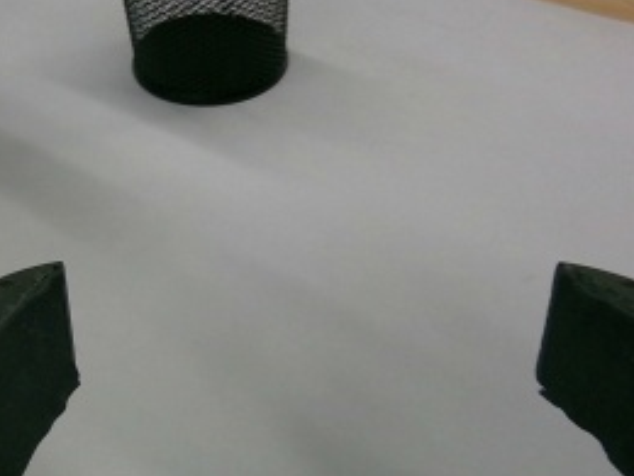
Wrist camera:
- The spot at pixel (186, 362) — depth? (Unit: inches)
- Looks like 7 in.
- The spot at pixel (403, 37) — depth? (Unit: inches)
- Looks like 12 in.
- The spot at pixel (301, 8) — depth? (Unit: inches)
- Looks like 13 in.
